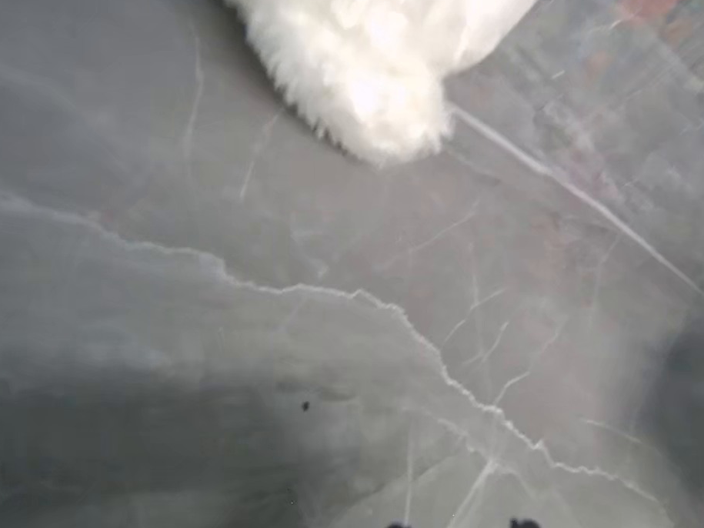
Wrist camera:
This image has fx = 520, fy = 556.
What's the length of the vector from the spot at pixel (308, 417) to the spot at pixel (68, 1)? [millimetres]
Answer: About 118 millimetres.
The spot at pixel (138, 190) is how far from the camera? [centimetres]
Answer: The spot at pixel (138, 190) sits about 14 centimetres away.
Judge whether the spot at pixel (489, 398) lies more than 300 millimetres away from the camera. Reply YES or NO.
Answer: NO
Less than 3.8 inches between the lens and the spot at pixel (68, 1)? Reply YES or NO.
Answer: NO
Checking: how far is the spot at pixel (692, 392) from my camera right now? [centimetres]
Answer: Depth: 20 centimetres.
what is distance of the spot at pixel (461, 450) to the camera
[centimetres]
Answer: 15 centimetres from the camera.
